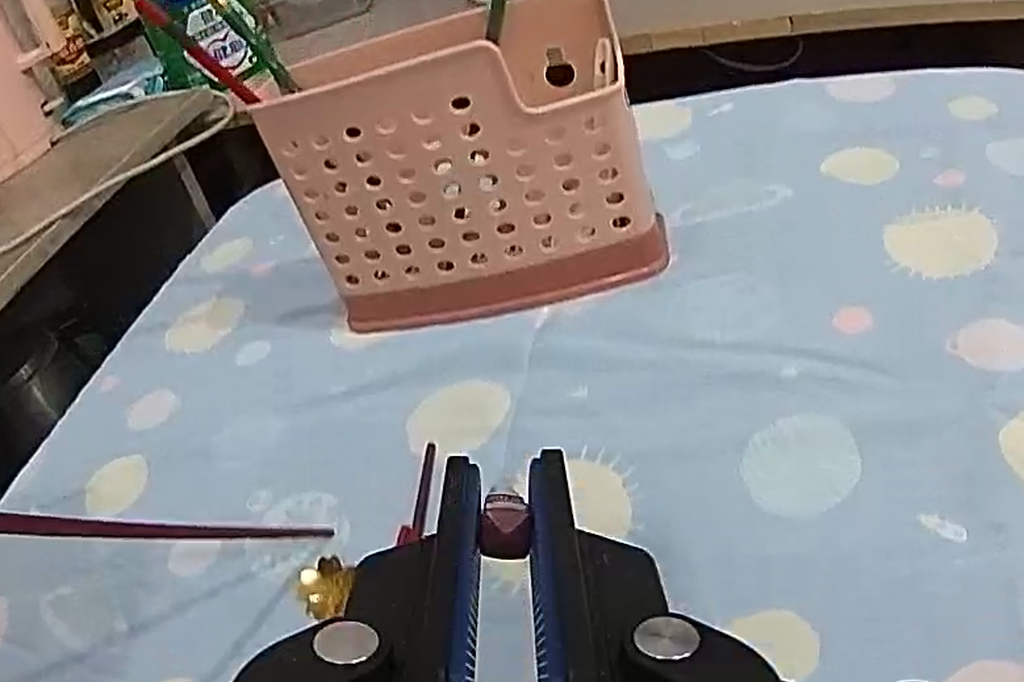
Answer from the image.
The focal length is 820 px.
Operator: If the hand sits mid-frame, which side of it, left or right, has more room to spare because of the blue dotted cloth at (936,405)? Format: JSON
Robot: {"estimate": "left"}
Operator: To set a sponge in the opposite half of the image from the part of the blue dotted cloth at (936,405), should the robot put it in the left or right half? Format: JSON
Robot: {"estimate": "left"}
